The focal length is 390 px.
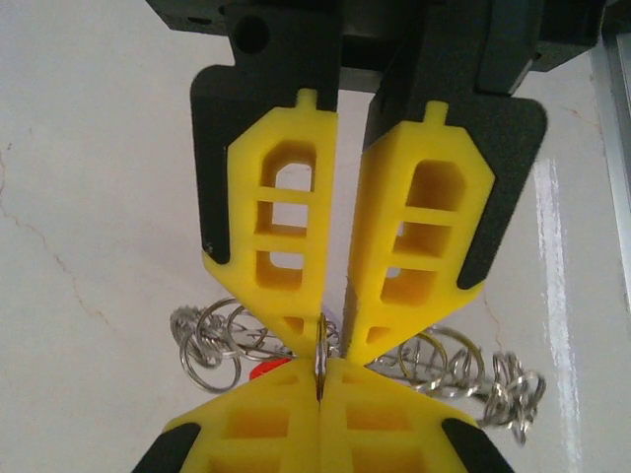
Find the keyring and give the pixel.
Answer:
(320, 357)

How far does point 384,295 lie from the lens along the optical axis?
0.087m

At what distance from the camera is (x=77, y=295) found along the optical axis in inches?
11.61

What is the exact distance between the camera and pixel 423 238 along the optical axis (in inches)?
3.26

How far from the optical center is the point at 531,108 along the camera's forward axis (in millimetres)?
66

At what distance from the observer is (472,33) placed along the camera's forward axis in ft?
0.202

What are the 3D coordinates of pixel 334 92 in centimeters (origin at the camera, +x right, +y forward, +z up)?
(0.3, 6.8, 2.5)

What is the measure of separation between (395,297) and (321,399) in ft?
0.094

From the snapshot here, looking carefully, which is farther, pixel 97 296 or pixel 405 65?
pixel 97 296

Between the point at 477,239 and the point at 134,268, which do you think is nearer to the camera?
the point at 477,239

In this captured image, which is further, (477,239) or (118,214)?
(118,214)

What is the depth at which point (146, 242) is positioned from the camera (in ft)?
0.965

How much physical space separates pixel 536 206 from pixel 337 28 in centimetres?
22.5

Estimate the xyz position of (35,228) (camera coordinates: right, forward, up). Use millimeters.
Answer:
(-234, 319, 6)

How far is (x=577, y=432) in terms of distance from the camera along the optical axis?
0.688 feet

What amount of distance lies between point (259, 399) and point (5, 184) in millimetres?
382

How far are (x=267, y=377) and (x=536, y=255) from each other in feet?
0.703

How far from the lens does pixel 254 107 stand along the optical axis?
0.068 m
